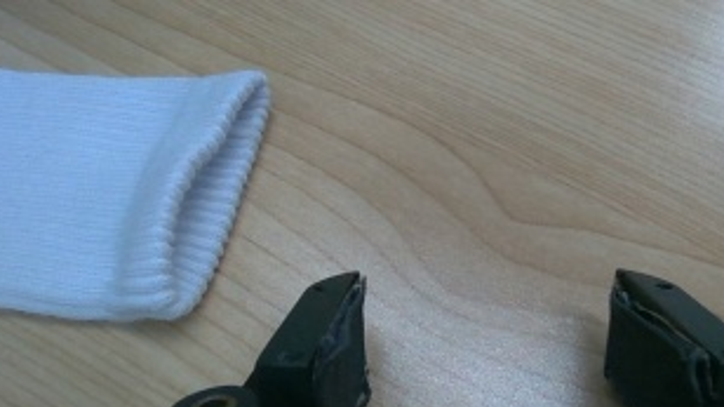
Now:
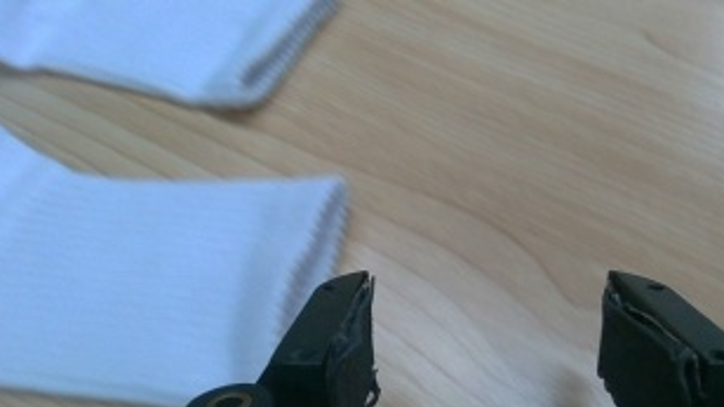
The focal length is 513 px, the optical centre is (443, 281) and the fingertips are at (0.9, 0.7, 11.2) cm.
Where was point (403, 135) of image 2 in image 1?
[337, 40]
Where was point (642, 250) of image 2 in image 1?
[593, 166]
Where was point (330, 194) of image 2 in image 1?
[248, 90]
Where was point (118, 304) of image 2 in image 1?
out of view
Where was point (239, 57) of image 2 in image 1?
out of view
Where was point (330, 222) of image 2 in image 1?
[246, 122]
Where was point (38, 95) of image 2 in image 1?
out of view
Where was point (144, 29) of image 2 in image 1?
out of view
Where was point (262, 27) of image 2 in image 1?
out of view
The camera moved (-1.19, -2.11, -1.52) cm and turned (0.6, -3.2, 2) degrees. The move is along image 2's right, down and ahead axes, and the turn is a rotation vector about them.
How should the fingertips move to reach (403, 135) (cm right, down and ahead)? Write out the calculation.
Same point in image 1: (337, 40)
Lens distortion: small
Without the rotation = (337, 40) rotated by (-0.6, 3.2, -2) degrees = (359, 52)
Disparity in y = 52 - 135 = -83 px
Pixels from centre = 52 - 281 = -229 px
Depth = (focal length * move down - pixels from centre * move ahead) / disparity = (513 * (-2.11) - (-229) * (-1.52)) / (-83) = (-1082.43 - 348.08) / (-83) = -1430.51 / (-83) = 17.2 cm
Right of the camera = (x - centre x) * depth / focal length = (403 - 443) * 17.2 / 513 = -1.3 cm
Down from the camera = (y - centre y) * depth / focal length = (135 - 281) * 17.2 / 513 = -4.9 cm
From the fingertips = (right, down, depth) - fingertips = (-1.3, -4.9, 17.2) - (0.9, 0.7, 11.2) = (-2.2, -5.6, 6.0) cm
Is that point where the fingertips would close? no
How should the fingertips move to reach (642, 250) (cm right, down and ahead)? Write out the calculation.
Same point in image 1: (593, 166)
Lens distortion: small
Without the rotation = (593, 166) rotated by (-0.6, 3.2, -2) degrees = (620, 164)
Disparity in y = 164 - 250 = -86 px
Pixels from centre = 164 - 281 = -117 px
Depth = (focal length * move down - pixels from centre * move ahead) / disparity = (513 * (-2.11) - (-117) * (-1.52)) / (-86) = (-1082.43 - 177.84) / (-86) = -1260.27 / (-86) = 14.7 cm
Right of the camera = (x - centre x) * depth / focal length = (642 - 443) * 14.7 / 513 = 5.7 cm
Down from the camera = (y - centre y) * depth / focal length = (250 - 281) * 14.7 / 513 = -0.9 cm
From the fingertips = (right, down, depth) - fingertips = (5.7, -0.9, 14.7) - (0.9, 0.7, 11.2) = (4.8, -1.6, 3.5) cm
Is that point where the fingertips would close? no
